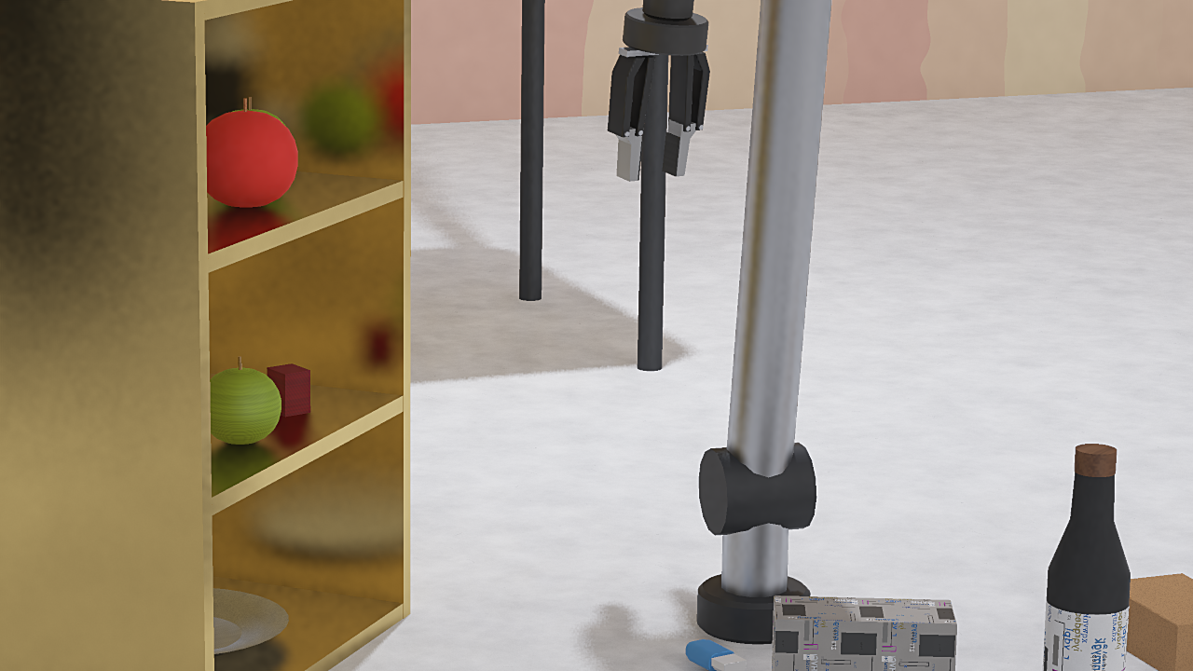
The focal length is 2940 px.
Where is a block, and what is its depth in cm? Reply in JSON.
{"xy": [292, 388], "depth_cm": 233.1}
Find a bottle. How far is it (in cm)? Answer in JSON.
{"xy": [1089, 575], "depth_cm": 212.0}
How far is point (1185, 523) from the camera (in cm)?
275.1
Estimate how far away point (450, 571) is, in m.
2.573
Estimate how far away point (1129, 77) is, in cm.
545.9
